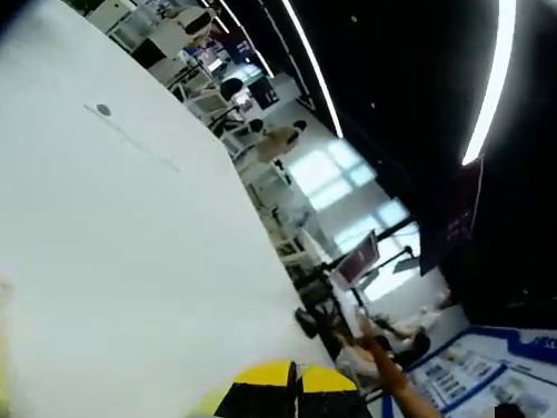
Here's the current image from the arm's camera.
how far away is pixel 126,338 from the camera in this shot
[cm] Reply in plain English.

16.1cm or so.

Is pixel 306,102 nearer to the point the photo was taken from than pixel 380,215? Write 1 for yes and 0 for no.

0

Tell me which of pixel 276,311 and pixel 239,289 sits nearer to the lens. Reply in plain English.

Looks like pixel 239,289.

Any idea how far pixel 466,314 is from pixel 276,311 in cm? Reply in plain English.

Best guess: 446.0cm.

